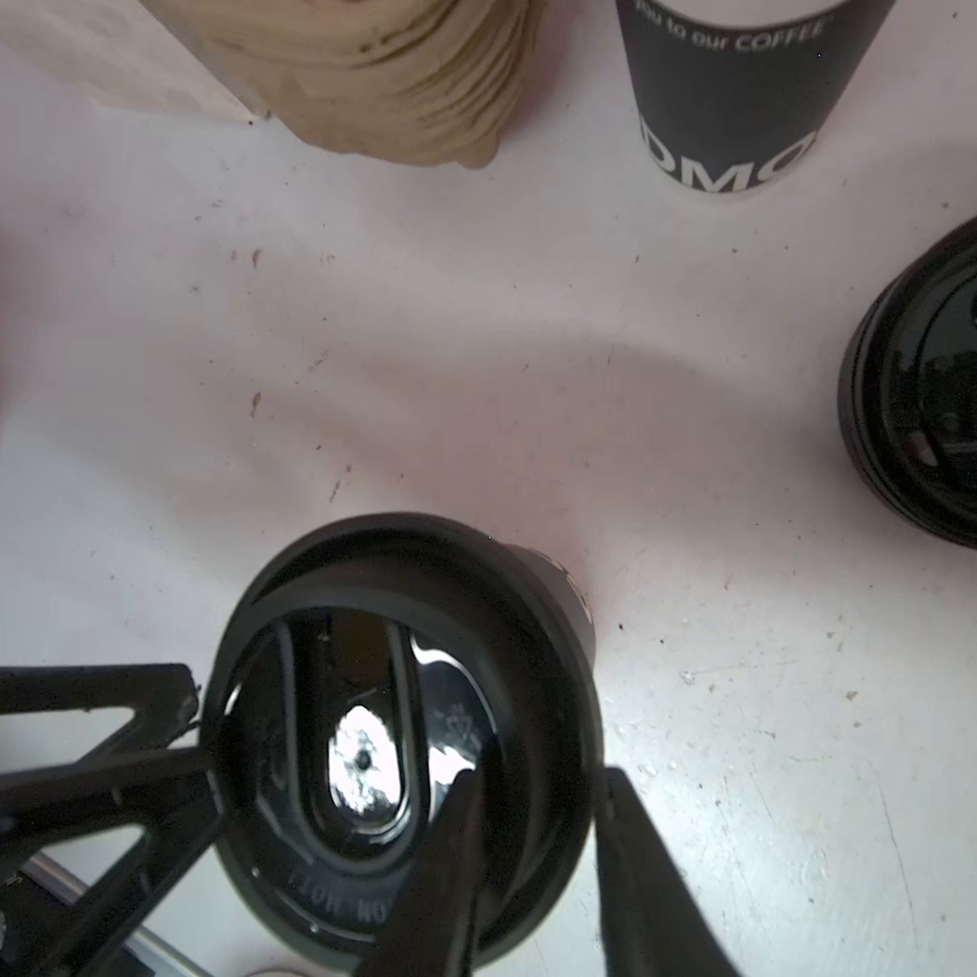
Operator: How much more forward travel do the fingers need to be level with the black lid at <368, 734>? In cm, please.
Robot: 1.3
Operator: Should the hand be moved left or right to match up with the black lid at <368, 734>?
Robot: left
